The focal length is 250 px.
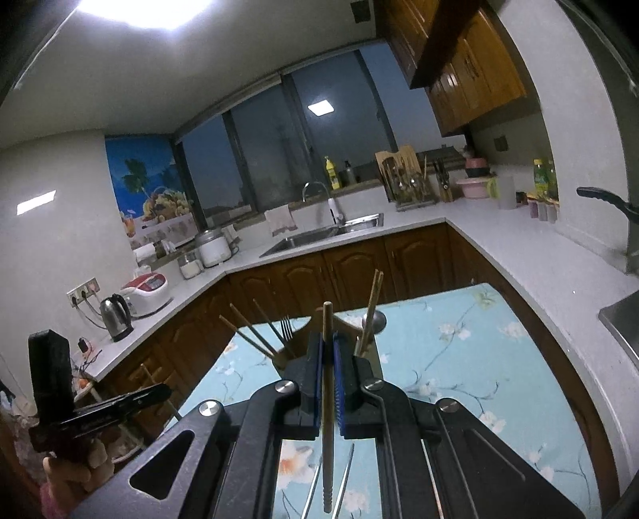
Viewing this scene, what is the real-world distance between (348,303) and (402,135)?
1.350 meters

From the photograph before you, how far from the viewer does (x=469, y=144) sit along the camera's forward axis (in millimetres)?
1487

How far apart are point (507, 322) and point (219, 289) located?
156.0 centimetres

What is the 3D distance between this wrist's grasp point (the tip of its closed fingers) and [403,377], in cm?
34.3

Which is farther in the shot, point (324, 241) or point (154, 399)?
point (324, 241)

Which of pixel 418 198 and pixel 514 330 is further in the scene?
pixel 418 198

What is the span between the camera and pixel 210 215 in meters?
2.279

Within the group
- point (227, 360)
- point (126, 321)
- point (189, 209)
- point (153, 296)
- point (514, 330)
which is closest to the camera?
point (514, 330)

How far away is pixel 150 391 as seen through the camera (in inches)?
6.97

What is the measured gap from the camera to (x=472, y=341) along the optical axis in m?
0.413

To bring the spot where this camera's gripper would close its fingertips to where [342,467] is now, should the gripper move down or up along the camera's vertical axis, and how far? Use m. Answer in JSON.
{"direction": "down", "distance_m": 0.241}

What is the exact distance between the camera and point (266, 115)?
181.3cm

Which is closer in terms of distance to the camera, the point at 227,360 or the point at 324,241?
the point at 227,360

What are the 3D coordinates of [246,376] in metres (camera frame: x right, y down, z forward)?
(-0.190, 0.249, 0.542)

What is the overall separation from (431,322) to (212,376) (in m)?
0.572

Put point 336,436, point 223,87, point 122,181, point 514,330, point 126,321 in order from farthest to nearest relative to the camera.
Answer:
point 223,87, point 122,181, point 126,321, point 514,330, point 336,436

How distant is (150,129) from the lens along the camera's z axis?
5.246ft

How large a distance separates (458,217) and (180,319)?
5.068ft

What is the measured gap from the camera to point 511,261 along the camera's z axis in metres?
0.518

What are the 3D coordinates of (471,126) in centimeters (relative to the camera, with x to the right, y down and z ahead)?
(90.0, -90.3, 110.9)

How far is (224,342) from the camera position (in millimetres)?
1456

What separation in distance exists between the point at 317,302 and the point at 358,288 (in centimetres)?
27.5

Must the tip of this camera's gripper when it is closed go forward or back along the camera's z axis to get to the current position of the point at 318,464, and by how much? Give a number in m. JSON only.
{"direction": "forward", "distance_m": 0.156}

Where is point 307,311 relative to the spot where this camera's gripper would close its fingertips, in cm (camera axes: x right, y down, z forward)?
(-11.0, 20.7, 144.6)

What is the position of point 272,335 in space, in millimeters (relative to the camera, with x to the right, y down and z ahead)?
(-152, 179, 693)

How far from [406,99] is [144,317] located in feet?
7.761

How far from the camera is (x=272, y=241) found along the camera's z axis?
6.619 feet
